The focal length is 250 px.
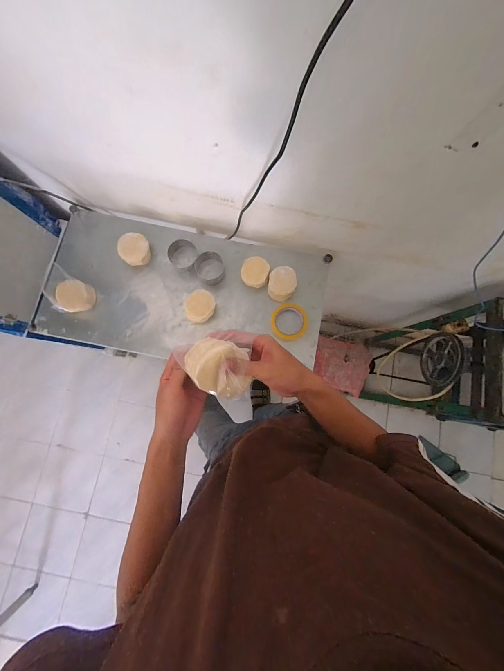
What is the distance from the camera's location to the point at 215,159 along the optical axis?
50.5 cm

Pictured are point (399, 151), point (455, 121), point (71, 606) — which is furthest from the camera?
point (71, 606)

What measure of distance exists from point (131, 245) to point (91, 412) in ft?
3.759

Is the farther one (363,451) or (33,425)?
(33,425)

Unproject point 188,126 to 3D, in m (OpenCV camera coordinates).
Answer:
(-0.113, -0.374, 0.455)

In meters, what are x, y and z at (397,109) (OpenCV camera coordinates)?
(0.226, -0.353, 0.396)

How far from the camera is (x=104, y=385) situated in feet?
4.672

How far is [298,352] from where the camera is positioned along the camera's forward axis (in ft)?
2.296

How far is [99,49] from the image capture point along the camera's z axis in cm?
38.1

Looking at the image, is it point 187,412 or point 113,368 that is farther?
point 113,368

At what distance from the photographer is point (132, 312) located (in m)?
0.728

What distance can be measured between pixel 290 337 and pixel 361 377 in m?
0.732

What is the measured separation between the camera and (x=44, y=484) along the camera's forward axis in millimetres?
1388

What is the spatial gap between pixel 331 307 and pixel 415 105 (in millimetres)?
1024

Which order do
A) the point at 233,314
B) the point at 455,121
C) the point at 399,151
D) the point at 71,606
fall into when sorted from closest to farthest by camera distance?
the point at 455,121, the point at 399,151, the point at 233,314, the point at 71,606

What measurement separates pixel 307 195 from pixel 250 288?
0.281 metres

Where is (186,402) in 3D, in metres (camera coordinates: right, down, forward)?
(-0.099, 0.102, 0.385)

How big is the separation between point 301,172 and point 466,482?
177.5 centimetres

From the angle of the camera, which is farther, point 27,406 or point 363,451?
point 27,406

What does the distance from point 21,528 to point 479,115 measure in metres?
2.248

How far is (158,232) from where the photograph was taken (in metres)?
0.741

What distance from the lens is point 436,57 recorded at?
344 mm

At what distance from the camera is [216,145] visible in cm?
46.9
